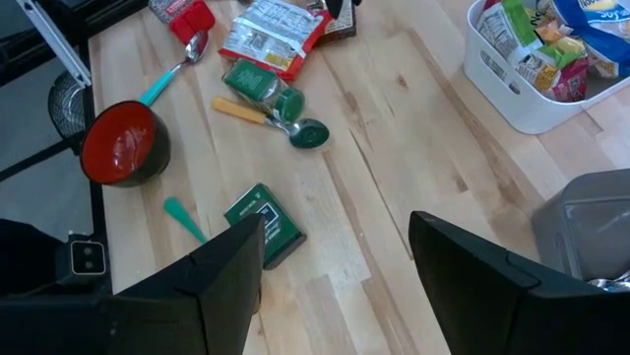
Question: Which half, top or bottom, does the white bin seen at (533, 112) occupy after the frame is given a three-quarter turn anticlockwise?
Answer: Bottom.

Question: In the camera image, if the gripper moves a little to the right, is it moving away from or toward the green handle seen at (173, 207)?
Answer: Away from.

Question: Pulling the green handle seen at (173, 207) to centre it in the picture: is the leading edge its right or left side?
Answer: Right.

